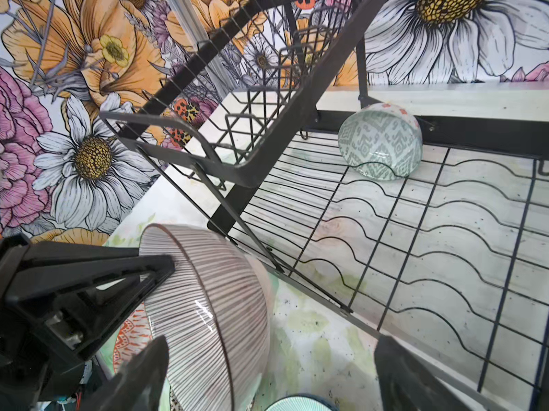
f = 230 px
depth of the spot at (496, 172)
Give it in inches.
From where the picture was taken, the spot at (496, 172) is about 11.7 inches away.
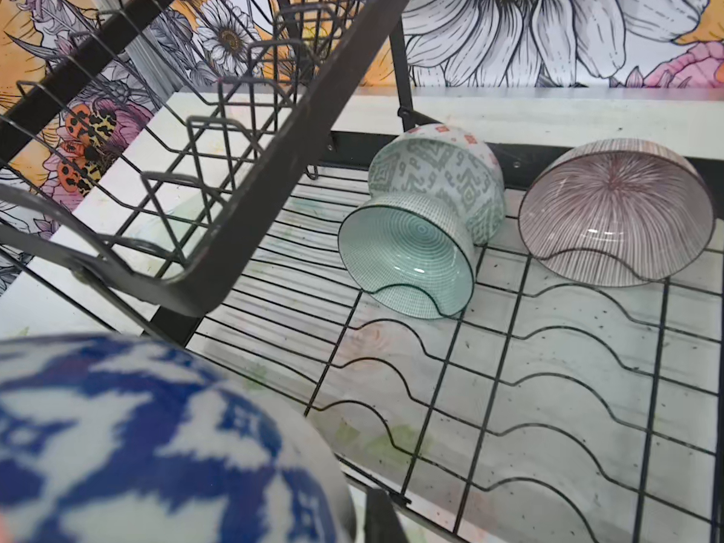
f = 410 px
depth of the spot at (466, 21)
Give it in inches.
From where the picture was taken, the spot at (466, 21) is about 19.3 inches away.
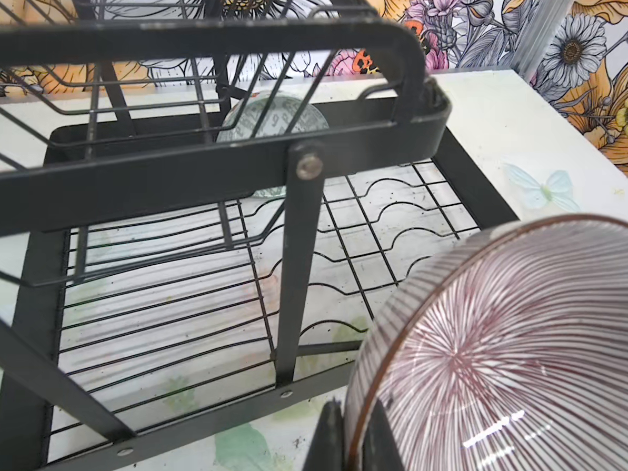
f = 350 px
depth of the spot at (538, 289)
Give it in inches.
From where the picture was taken, the spot at (538, 289) is about 4.4 inches away.
